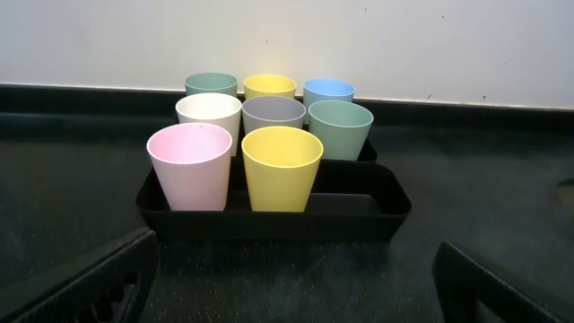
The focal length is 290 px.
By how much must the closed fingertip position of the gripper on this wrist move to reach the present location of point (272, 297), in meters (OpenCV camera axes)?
(-0.007, 0.075, 0.142)

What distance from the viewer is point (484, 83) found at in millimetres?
483

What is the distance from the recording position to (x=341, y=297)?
24.2 centimetres

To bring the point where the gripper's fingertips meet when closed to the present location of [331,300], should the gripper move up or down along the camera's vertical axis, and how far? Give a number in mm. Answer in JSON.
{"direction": "down", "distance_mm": 78}

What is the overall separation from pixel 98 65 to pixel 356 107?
0.39m

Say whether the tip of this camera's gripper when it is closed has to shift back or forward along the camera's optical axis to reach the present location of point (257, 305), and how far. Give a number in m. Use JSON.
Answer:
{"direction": "forward", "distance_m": 0.135}

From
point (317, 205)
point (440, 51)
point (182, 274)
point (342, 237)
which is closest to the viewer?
point (182, 274)

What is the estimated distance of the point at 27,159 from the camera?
376 millimetres

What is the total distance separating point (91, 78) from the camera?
45.6 centimetres

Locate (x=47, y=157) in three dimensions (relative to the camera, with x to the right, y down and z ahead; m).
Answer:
(-0.309, -0.006, 0.383)

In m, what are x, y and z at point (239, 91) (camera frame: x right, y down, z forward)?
(-0.065, -0.114, 0.467)

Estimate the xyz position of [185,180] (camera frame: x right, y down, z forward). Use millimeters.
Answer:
(-81, 16, 245)

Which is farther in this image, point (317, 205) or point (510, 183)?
point (510, 183)

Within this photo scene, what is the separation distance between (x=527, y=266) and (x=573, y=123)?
40.9cm

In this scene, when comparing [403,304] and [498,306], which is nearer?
[498,306]

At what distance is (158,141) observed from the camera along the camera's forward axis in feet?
0.86

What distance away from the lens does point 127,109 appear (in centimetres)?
47.6

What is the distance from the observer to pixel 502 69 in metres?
0.47

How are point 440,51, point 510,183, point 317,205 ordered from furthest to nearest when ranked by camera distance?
point 440,51 > point 510,183 > point 317,205

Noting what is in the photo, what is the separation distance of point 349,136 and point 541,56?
0.40 meters

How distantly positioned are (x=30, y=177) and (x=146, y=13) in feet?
0.86

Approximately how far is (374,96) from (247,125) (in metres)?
0.25

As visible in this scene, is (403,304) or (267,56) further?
(267,56)

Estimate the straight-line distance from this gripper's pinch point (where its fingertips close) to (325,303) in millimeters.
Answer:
165

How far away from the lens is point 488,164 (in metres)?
0.43

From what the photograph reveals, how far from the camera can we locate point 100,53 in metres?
0.44

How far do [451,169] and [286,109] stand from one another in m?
0.26
